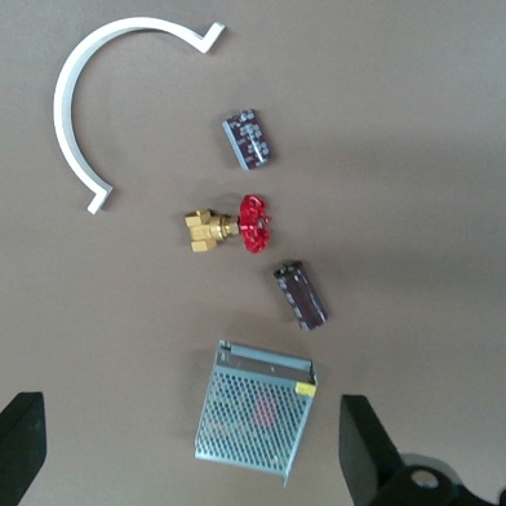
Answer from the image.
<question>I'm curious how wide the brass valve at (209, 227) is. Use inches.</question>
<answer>1.8 inches</answer>
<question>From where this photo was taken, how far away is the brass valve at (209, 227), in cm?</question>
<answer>45.4 centimeters</answer>
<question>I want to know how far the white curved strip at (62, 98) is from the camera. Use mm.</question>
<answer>432 millimeters</answer>
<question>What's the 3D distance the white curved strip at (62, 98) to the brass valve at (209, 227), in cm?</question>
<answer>17.0 centimeters</answer>
